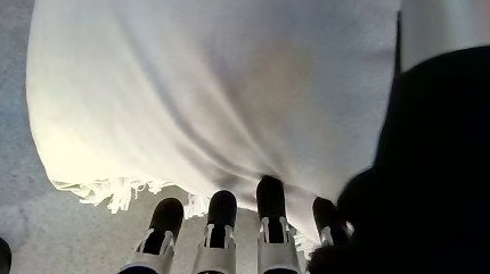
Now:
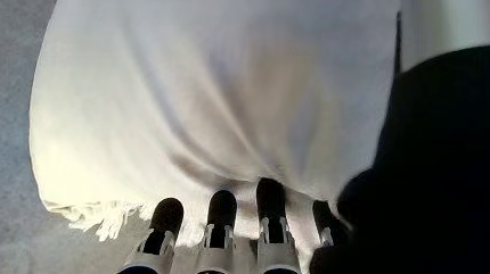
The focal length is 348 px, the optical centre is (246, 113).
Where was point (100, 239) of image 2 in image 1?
[112, 211]
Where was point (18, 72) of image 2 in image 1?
[8, 56]
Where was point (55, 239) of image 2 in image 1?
[68, 215]
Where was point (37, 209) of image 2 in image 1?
[46, 190]
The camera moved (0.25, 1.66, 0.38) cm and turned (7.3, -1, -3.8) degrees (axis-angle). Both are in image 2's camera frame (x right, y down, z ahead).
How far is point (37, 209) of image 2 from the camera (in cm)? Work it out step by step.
Same point in image 1: (46, 190)
Lens distortion: small
Without the rotation = (46, 190) rotated by (-7.3, 1, 3.8) degrees = (41, 223)
Shift in y = 223 - 209 = 14 px
Pixels from centre = 223 - 113 = 110 px
Depth = (focal length * move down - pixels from centre * move ahead) / shift = (348 * 1.66 - 110 * 0.38) / 14 = (577.68 - 41.8) / 14 = 535.88 / 14 = 38.3 cm
